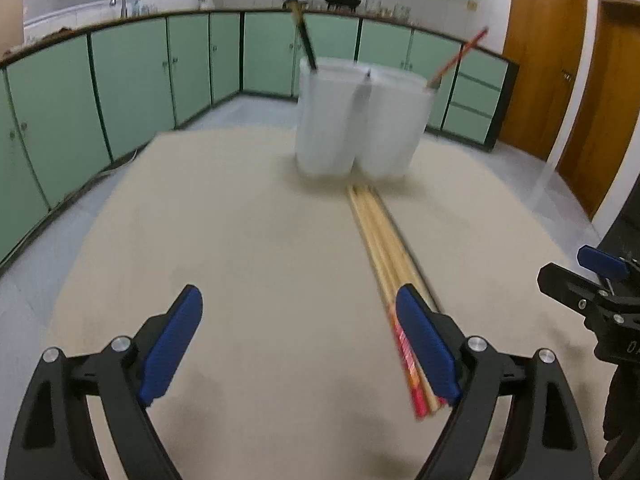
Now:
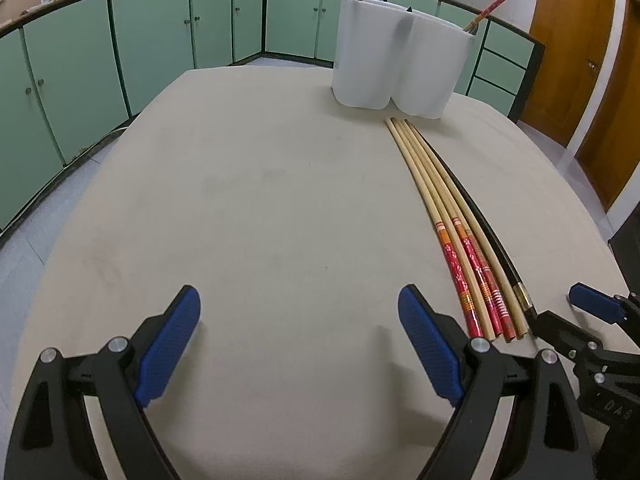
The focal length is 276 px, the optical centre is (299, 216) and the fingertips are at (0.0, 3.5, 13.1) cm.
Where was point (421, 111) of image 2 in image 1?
[385, 170]
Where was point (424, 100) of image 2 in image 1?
[387, 160]
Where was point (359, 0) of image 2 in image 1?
[315, 74]
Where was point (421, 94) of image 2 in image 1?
[384, 155]
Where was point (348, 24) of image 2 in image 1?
[306, 98]
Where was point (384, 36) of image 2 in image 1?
[342, 107]
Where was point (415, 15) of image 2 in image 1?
[373, 83]
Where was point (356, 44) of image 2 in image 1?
[316, 117]
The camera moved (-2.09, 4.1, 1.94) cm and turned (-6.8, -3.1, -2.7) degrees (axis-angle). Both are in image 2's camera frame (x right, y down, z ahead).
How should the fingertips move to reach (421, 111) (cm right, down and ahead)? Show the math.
Same point in image 1: (385, 170)
Lens distortion: too large to triangulate
Depth by eye ≈ 28.6 cm
Right of the camera ≈ 14.3 cm
Down from the camera ≈ -12.4 cm
From the fingertips = (right, down, depth) − fingertips = (14.3, -12.4, 28.6) − (0.0, 3.5, 13.1) = (14.3, -15.9, 15.5) cm
Between the fingers? no
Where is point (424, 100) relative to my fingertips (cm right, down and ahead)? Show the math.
Same point in image 1: (387, 160)
Lens distortion: too large to triangulate
Depth by eye ≈ 27.6 cm
Right of the camera ≈ 14.5 cm
Down from the camera ≈ -13.5 cm
From the fingertips = (right, down, depth) − fingertips = (14.5, -13.5, 27.6) − (0.0, 3.5, 13.1) = (14.5, -17.0, 14.5) cm
Between the fingers? no
